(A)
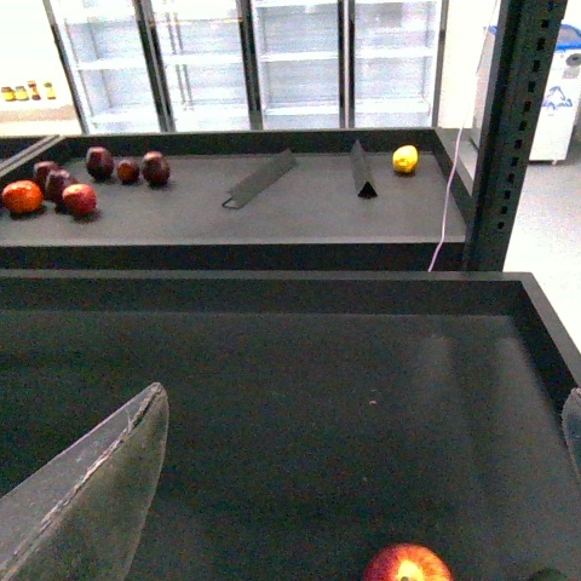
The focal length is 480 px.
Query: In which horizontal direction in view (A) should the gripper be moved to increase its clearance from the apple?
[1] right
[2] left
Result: 2
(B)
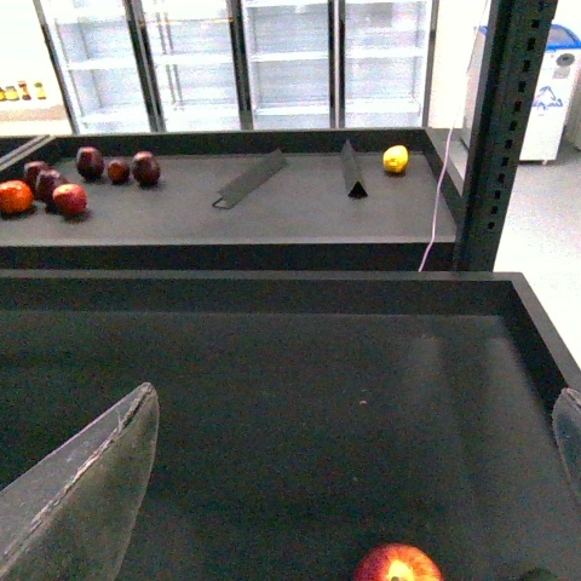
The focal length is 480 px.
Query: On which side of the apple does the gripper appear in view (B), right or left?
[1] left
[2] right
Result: 1
